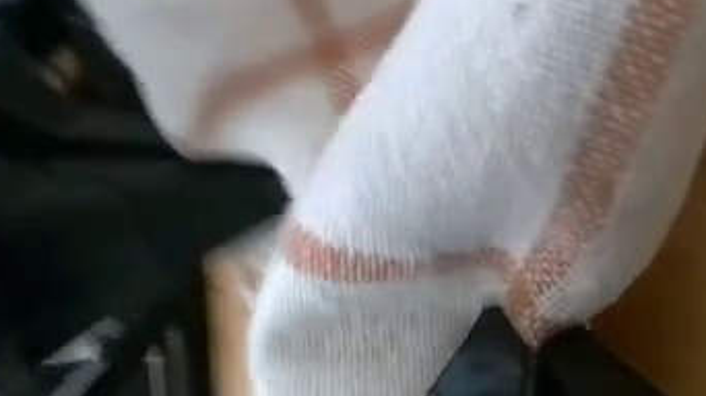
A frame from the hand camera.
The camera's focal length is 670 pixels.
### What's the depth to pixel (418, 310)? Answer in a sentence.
Pixel (418, 310) lies at roughly 105mm from the camera.

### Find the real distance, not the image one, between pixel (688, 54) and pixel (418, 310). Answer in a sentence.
From pixel (688, 54) to pixel (418, 310) it is 55mm.

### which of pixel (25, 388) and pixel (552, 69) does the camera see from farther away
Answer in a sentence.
From the camera's viewpoint, the farther of pixel (25, 388) and pixel (552, 69) is pixel (25, 388).

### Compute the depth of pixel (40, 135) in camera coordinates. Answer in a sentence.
The range from the camera to pixel (40, 135) is 177mm.

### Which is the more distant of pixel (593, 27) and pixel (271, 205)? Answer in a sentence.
Of pixel (593, 27) and pixel (271, 205), the more remote from the camera is pixel (271, 205).

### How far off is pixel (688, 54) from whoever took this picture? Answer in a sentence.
Along the camera's viewing axis, pixel (688, 54) is 86mm out.

